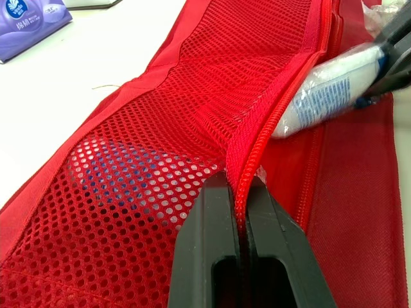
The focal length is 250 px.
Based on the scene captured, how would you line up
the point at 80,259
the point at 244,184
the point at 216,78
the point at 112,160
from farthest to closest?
the point at 216,78 → the point at 112,160 → the point at 80,259 → the point at 244,184

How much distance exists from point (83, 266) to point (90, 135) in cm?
6.9

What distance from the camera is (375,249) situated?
10.6 cm

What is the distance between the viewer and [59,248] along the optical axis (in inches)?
3.80

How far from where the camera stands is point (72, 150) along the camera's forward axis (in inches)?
4.97

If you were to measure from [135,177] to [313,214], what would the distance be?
86 millimetres

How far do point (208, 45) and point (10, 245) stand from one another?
0.549ft

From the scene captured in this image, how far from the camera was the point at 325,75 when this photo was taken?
14.3cm

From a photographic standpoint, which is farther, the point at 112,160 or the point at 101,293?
the point at 112,160

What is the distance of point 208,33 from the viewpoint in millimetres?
193

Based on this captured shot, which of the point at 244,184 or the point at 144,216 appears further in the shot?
the point at 144,216

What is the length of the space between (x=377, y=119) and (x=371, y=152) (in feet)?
0.10

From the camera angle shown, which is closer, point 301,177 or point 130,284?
point 130,284

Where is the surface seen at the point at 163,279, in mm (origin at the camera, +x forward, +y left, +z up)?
(85, 14, -42)

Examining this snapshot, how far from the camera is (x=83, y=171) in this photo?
117 millimetres

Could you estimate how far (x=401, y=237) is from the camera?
0.11 meters

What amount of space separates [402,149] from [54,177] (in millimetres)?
188

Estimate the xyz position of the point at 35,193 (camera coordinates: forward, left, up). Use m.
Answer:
(0.117, 0.080, -0.019)

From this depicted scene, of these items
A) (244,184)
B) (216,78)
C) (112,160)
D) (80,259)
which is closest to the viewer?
(244,184)

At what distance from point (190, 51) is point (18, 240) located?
0.519ft

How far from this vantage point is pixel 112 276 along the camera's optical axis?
0.09 metres

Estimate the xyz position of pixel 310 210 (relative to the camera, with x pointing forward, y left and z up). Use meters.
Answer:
(0.121, -0.051, -0.027)

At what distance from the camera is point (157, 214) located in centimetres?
10.1
